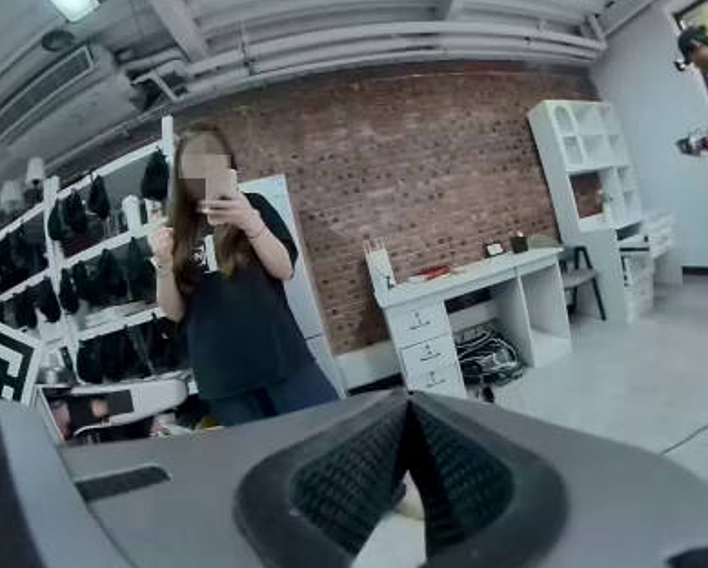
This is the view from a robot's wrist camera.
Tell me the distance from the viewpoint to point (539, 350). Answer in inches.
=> Around 60.6 inches.
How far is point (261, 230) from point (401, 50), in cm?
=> approx 200.3 centimeters
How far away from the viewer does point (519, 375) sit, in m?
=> Close to 1.527 meters.
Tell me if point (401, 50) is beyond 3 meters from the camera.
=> no
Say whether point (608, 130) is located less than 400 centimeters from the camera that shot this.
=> yes
